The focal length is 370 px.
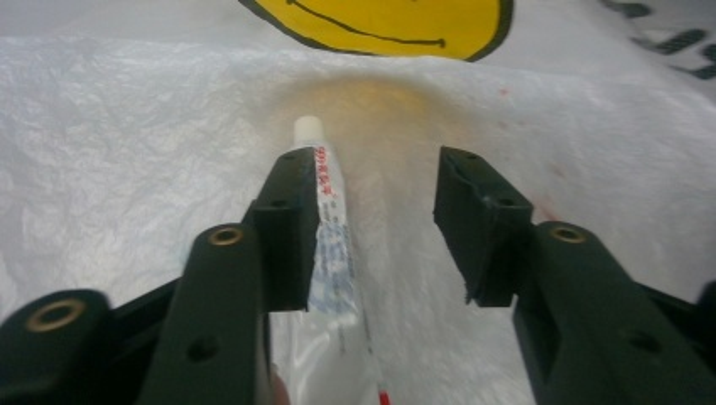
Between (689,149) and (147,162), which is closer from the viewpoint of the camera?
(147,162)

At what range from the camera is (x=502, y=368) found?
0.416 ft

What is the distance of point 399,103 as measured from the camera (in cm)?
19.7

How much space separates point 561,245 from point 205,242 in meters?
0.07

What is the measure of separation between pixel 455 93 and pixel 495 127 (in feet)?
0.10

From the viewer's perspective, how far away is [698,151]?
19.9 cm

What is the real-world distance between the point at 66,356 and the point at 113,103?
6.49 inches

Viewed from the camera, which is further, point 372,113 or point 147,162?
point 372,113

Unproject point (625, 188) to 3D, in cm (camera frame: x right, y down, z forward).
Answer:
(13.1, -0.7, 17.9)

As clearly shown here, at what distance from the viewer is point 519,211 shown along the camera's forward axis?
0.258 feet

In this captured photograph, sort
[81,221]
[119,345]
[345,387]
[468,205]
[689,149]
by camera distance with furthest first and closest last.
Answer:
[689,149] → [81,221] → [345,387] → [468,205] → [119,345]

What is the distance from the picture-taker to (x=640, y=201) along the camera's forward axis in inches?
6.89

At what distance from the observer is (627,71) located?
0.23 m

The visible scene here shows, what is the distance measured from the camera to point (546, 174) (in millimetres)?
179

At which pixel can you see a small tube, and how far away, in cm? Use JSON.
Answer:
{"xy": [331, 245], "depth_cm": 13.4}

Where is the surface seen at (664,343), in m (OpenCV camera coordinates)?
(0.044, 0.020, 0.053)

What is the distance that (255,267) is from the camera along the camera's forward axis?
0.07 metres

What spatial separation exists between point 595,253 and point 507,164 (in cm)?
11.7
